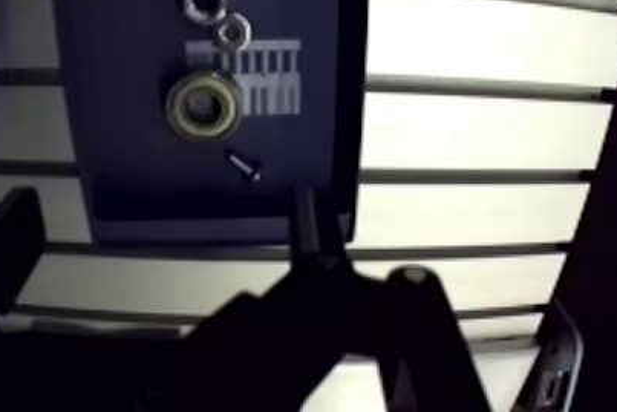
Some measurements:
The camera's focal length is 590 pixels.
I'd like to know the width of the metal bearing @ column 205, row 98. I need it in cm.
Close to 3.3 centimetres.

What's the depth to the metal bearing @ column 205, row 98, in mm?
About 264 millimetres from the camera.

